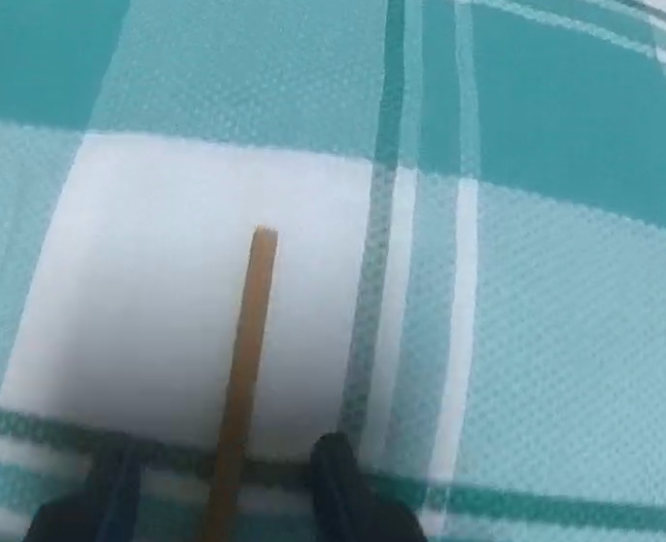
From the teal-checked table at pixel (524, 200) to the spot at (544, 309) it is 29 mm.
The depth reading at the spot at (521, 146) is 159 mm.
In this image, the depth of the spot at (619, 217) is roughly 155 mm.
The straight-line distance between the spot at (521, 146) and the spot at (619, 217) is 34 mm.
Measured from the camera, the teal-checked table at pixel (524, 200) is 152 mm away.
